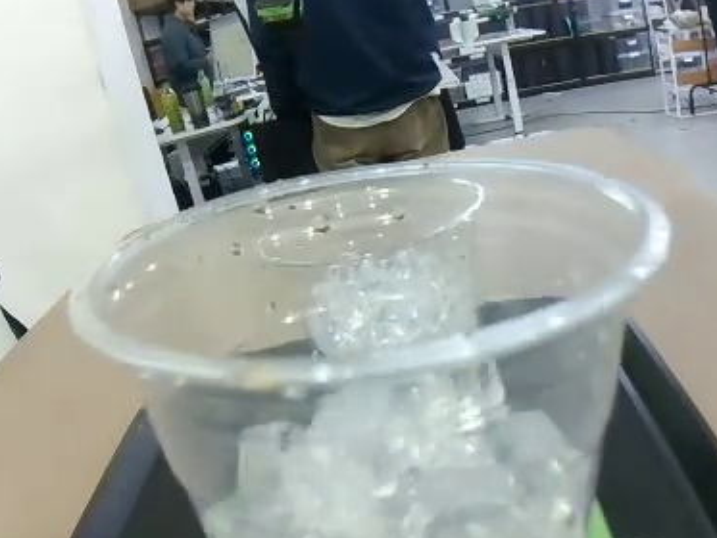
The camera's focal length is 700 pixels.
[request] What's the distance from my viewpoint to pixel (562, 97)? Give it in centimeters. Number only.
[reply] 528.9
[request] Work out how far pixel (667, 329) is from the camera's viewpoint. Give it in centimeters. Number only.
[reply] 31.6
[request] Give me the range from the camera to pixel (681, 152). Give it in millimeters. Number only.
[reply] 3431
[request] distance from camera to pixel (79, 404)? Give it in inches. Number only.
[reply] 16.1
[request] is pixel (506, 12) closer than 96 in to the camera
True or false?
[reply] false
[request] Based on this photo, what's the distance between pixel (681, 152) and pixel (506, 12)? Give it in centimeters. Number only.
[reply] 158.9
